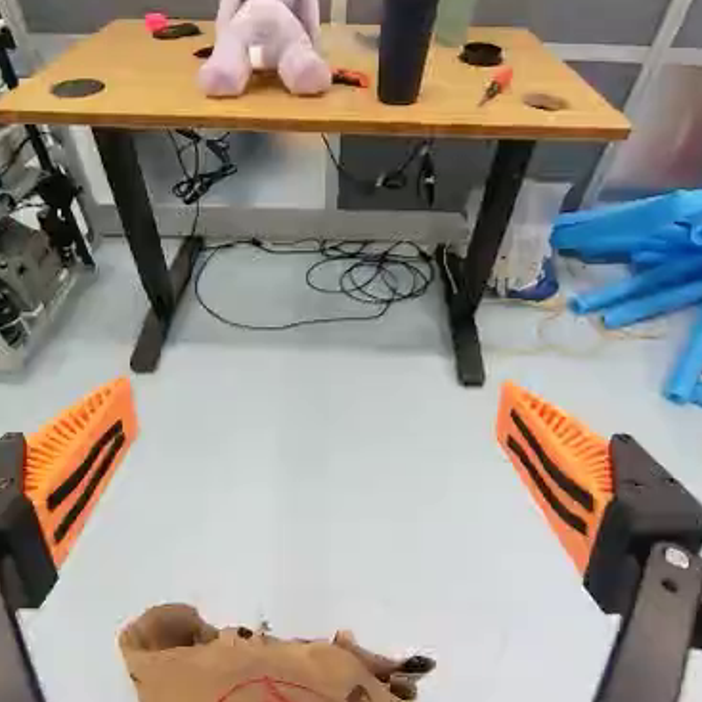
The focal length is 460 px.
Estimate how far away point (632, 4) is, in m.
1.10
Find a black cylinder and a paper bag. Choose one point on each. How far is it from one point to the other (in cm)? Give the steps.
Black cylinder: pixel (410, 0), depth ≈ 68.6 cm
Paper bag: pixel (236, 681), depth ≈ 52.9 cm
Gap in the image plane ≈ 92.8 cm
Depth gap = 68.6 - 52.9 = 15.7 cm
Straight-line distance = √(gap in the image plane² + depth gap²) = √(92.8² + 15.7²) = 94.1 cm
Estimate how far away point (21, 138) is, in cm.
107.8
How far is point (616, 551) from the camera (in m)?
0.11
